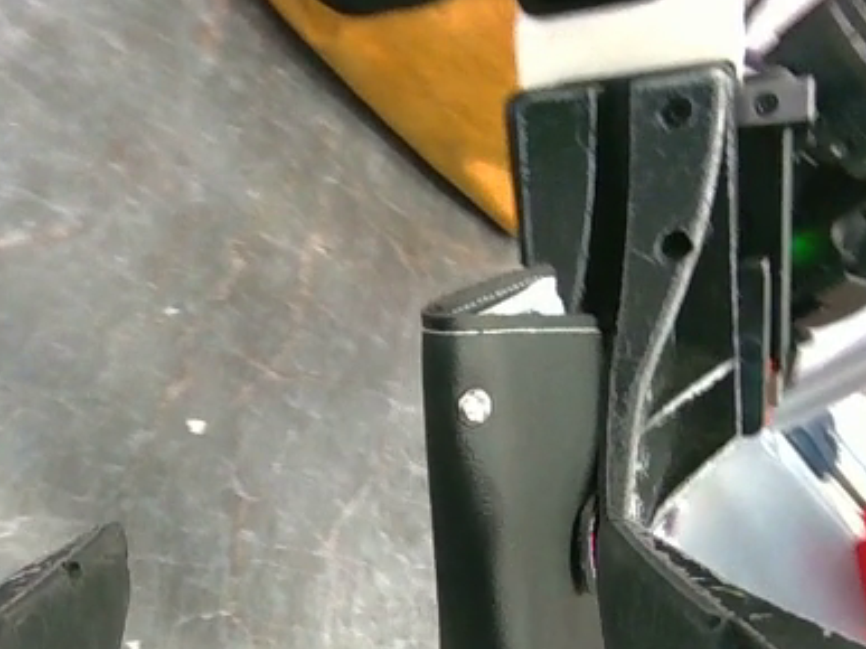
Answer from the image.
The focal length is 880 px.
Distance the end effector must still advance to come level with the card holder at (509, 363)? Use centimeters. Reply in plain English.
To be level with the card holder at (509, 363), the gripper must still advance 2.9 cm.
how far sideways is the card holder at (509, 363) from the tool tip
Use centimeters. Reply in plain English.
The horizontal offset in the image from the tool tip to the card holder at (509, 363) is 2.7 cm to the right.
